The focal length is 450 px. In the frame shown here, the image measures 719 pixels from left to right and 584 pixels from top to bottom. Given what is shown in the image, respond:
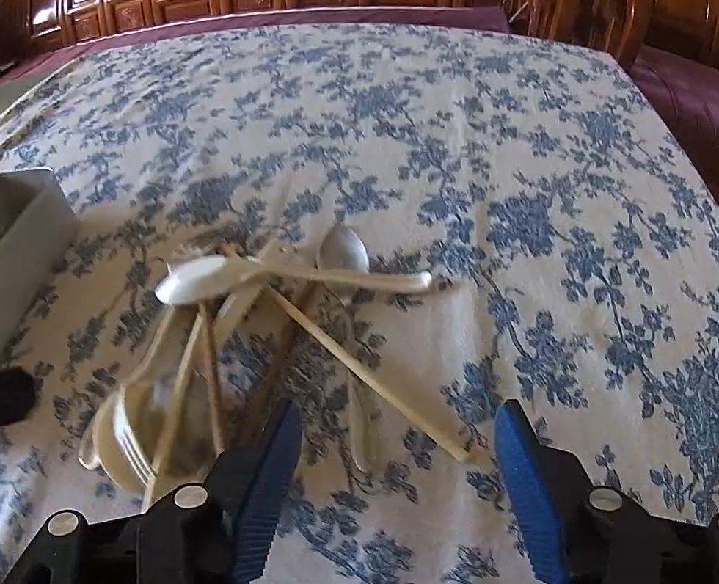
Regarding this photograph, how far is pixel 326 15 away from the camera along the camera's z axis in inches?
41.09

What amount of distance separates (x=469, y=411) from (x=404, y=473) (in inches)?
1.75

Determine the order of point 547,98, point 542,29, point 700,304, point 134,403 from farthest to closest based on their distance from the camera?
point 542,29, point 547,98, point 700,304, point 134,403

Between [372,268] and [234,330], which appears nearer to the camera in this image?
[234,330]

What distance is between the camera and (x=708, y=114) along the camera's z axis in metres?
0.625

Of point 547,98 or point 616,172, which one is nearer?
point 616,172

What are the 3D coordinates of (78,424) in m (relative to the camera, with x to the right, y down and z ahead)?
(-0.158, 0.072, 0.209)

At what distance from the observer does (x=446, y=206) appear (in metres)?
0.309

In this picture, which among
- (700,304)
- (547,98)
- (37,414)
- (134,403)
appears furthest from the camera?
(547,98)

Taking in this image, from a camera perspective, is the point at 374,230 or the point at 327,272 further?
the point at 374,230

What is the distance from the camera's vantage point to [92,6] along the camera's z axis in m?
1.214

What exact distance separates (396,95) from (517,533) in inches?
16.03

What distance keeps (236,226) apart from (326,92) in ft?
0.711

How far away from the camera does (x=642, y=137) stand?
38.1 cm

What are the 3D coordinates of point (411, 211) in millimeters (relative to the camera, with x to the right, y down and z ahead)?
(35, -55, 306)

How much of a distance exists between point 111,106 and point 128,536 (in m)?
0.574

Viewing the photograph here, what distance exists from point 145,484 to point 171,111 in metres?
0.416

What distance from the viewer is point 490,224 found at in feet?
0.965

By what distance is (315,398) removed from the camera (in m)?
0.218

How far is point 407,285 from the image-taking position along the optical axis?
10.20 inches

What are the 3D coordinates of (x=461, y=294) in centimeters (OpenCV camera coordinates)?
(5.8, 0.1, 25.5)

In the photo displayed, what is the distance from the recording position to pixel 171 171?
1.185ft

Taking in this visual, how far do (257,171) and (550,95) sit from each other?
329mm
